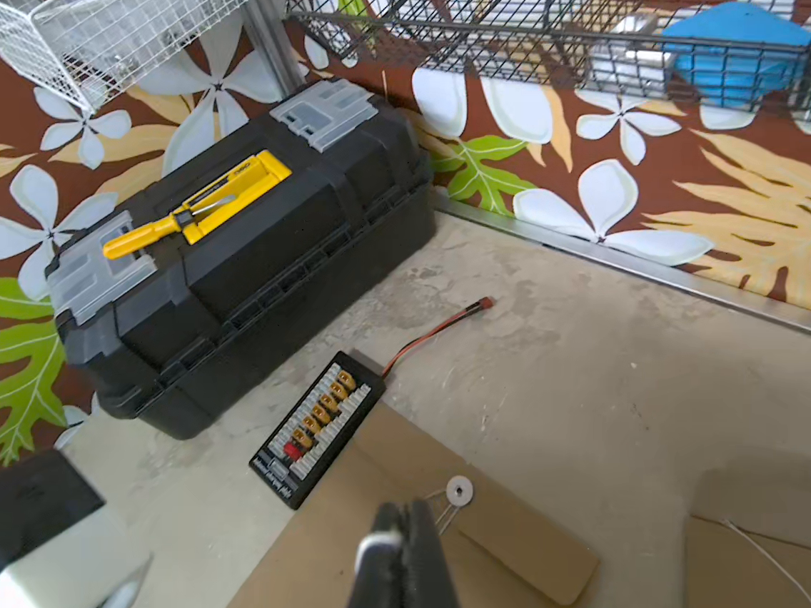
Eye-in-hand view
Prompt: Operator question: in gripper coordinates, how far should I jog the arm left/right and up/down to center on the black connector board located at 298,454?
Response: The gripper should go 10.1 cm left and 28.9 cm down.

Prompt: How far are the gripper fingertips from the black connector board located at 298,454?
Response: It measures 41.5 cm.

